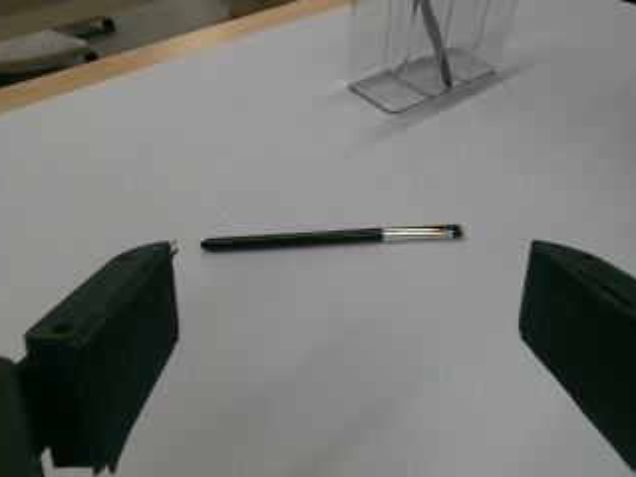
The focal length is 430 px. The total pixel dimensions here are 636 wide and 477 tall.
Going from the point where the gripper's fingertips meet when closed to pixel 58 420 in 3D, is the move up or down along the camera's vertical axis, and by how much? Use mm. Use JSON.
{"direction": "down", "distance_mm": 21}

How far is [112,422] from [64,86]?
1.449ft

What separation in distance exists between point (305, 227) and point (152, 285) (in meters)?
0.173

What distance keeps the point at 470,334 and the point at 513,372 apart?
0.024 metres

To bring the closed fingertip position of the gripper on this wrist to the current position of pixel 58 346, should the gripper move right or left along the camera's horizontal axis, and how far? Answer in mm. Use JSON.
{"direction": "left", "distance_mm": 44}

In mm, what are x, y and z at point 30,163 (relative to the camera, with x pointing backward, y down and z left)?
(-297, -53, 203)

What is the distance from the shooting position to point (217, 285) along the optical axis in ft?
0.745

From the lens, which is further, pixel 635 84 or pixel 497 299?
pixel 635 84

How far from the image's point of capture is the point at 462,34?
322 millimetres

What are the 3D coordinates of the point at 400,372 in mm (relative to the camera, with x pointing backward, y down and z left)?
(-194, 60, -37)

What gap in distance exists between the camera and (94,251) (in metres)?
0.243

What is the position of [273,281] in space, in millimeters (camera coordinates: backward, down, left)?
(-229, 23, 24)

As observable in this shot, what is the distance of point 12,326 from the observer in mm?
209

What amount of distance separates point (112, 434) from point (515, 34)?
490 millimetres

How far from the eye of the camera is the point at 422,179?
28.4cm

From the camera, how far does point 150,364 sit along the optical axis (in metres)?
0.084

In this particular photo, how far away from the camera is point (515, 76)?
37.6cm

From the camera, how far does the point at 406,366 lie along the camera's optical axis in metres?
0.196

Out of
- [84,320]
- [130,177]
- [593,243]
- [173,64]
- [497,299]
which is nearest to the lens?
[84,320]

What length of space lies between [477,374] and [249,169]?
187 millimetres

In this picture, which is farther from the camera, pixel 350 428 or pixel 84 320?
pixel 350 428

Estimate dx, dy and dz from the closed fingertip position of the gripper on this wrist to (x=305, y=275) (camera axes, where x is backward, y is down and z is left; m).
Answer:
(-0.117, 0.012, 0.013)

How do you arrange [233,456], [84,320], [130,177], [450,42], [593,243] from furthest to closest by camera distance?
1. [450,42]
2. [130,177]
3. [593,243]
4. [233,456]
5. [84,320]

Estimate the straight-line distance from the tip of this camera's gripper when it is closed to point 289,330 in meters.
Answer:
0.104

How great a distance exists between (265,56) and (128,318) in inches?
14.93

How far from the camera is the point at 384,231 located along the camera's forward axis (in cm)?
24.7

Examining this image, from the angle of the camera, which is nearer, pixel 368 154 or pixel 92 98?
pixel 368 154
